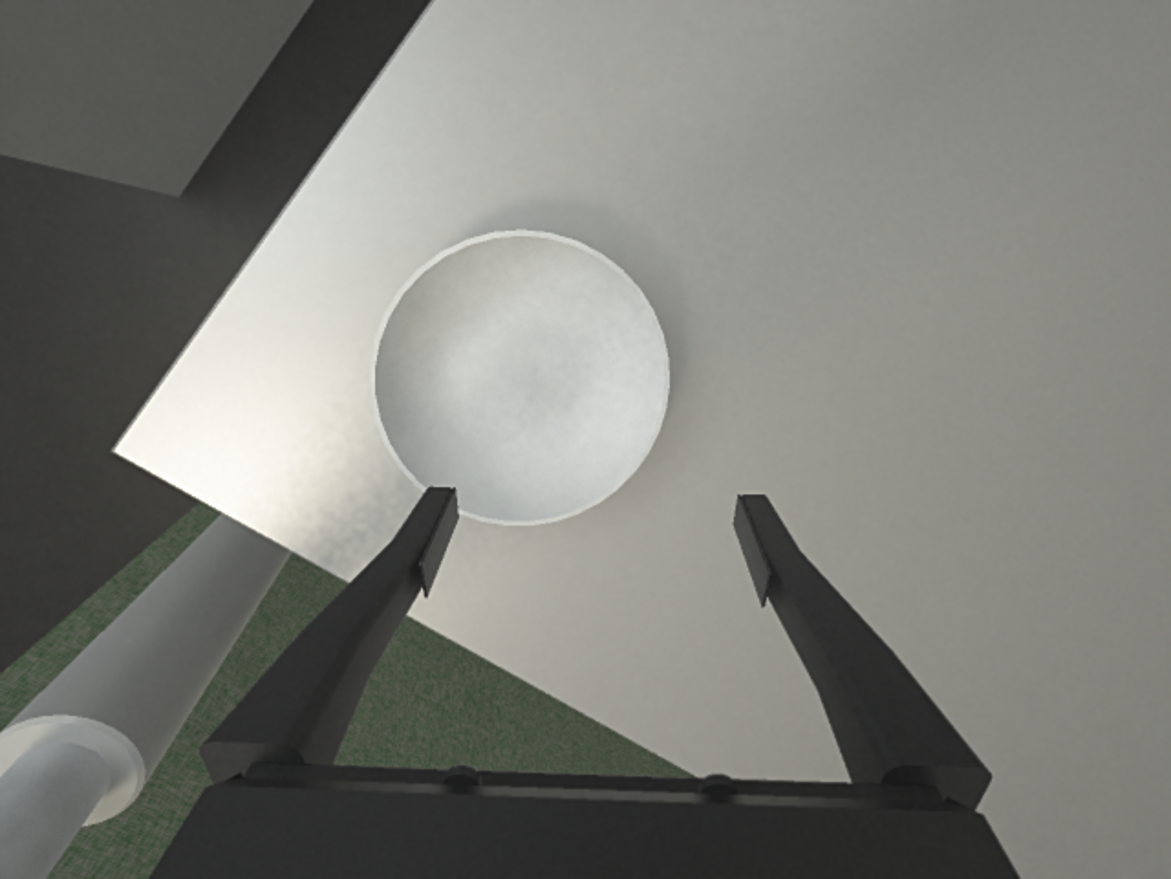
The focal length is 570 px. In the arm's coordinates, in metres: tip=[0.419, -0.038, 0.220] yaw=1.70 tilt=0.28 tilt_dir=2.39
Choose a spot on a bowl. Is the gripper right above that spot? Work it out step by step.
Bowl: at (520, 376)
Where the gripper would land: (524, 368)
Error right in the image ≈ -0.003 m
Error up in the image ≈ -0.005 m
Image right, in the arm's axes = (cos(yaw), sin(yaw)) = (cos(1.70), sin(1.70)) = (-0.129, 0.992)
Image up, in the arm's axes = (-sin(yaw), cos(yaw)) = (-0.992, -0.129)
Move = error right × image right + error up × image up = -0.003 × (-0.129, 0.992) + (-0.005) × (-0.992, -0.129) = (0.005, -0.002) m
New position = tip + move = (0.419, -0.038) + (0.005, -0.002) = (0.424, -0.040) m
Length of the move = √(0.005² + (-0.002)²) = 0.005 m
Lined up (within 0.02 m)? 0.005 < 0.02, so yes
